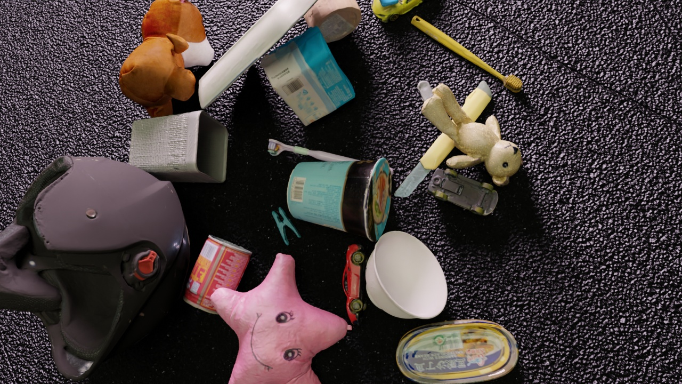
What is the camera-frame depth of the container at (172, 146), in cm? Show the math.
Edges: (130, 146), (227, 146)
Physical size across the view ≈ 14.4 cm
Size in the image = 227 - 130 = 97 px
Focal length ≈ 490 px
Depth = focal length * physical size / size in the image = 490 * 14.4 / 97 = 72.7 cm
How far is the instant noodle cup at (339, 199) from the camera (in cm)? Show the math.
Edges: (286, 199), (390, 199)
Physical size across the view ≈ 14.1 cm
Size in the image = 390 - 286 = 104 px
Depth = focal length * physical size / size in the image = 490 * 14.1 / 104 = 66.4 cm
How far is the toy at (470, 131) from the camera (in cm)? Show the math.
Edges: (421, 108), (518, 169)
Physical size across the view ≈ 15.2 cm
Size in the image = sqrt((518 - 421)^2 + (169 - 108)^2) = 115 px
Depth = focal length * physical size / size in the image = 490 * 15.2 / 115 = 64.8 cm
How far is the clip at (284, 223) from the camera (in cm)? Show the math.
Edges: (279, 207), (298, 238)
Physical size across the view ≈ 5.2 cm
Size in the image = sqrt((298 - 279)^2 + (238 - 207)^2) = 36 px
Depth = focal length * physical size / size in the image = 490 * 5.2 / 36 = 70.8 cm
